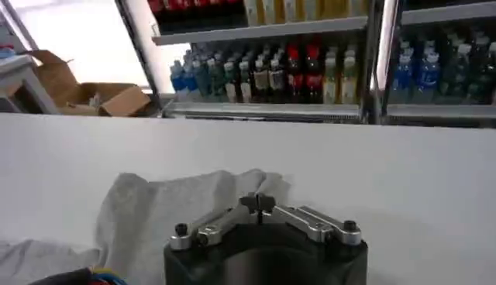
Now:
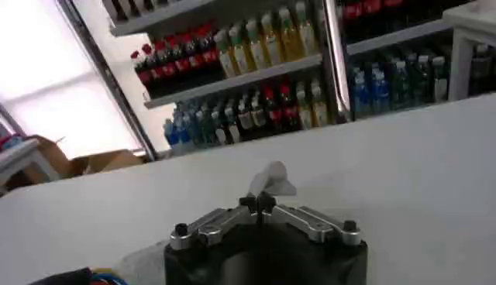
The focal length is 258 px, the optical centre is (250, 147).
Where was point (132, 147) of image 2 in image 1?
[140, 83]
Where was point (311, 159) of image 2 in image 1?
[314, 174]
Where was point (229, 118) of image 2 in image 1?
[243, 74]
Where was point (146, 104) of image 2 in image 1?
[154, 39]
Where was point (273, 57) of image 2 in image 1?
[308, 10]
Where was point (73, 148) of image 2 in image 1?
[83, 71]
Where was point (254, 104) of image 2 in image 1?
[274, 63]
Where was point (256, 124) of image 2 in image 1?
[271, 86]
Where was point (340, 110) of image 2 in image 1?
[372, 88]
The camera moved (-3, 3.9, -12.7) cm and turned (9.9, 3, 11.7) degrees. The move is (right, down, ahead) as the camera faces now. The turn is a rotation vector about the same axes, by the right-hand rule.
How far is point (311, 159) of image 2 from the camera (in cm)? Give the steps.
Match in image 1: (314, 174)
Lens distortion: small
With the camera's turn undone = (314, 174) rotated by (-9.9, -3, -11.7) degrees = (310, 207)
Parallax in y = 207 - 159 = 48 px
Pixels from centre = 207 - 147 = 60 px
Depth = (focal length * move down - pixels from centre * move ahead) / parallax = (258 * 3.9 - 60 * (-12.7)) / 48 = (1006.2 - (-762)) / 48 = 1768.2 / 48 = 36.8 cm
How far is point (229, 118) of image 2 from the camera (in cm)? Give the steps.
Match in image 1: (243, 74)
Lens distortion: small
With the camera's turn undone = (243, 74) rotated by (-9.9, -3, -11.7) degrees = (220, 124)
Parallax in x = 220 - 229 = -9 px, too small to triangulate
Depth by eye ~ 127.7 cm
